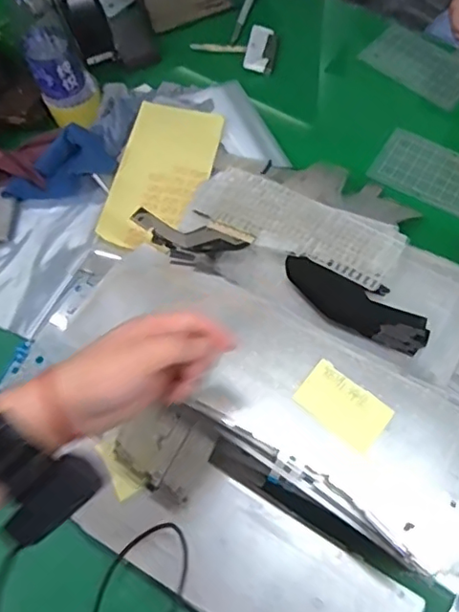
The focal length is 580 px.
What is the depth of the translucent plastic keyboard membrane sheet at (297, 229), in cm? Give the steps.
Edge pixels: (199, 187), (396, 264)
Actual size ≈ 24.1 cm
Apparent size = √((396 - 199)² + (264 - 187)²) = 212 px
Distance from the camera = focal length · actual size / apparent size = 580 · 24.1 / 212 = 65.9 cm
